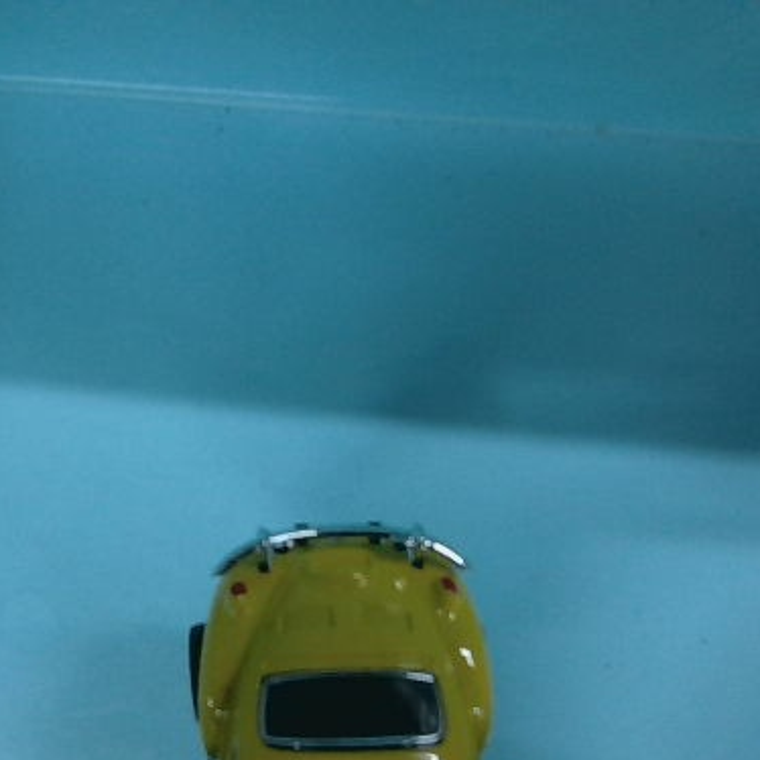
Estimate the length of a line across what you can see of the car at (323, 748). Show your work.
Actual span ≈ 4.1 cm
Edges: (206, 748), (482, 748)
Span in pixels = 482 - 206 = 276 px
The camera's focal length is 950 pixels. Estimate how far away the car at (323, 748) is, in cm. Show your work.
Distance from the camera = focal length * actual span / span in pixels = 950 * 4.1 / 276 = 14.1 cm
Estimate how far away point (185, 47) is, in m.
0.17
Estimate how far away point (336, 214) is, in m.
0.19
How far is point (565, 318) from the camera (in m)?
0.18
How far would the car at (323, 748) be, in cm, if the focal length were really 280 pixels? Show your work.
Distance from the camera = focal length * actual span / span in pixels = 280 * 4.1 / 276 = 4.2 cm
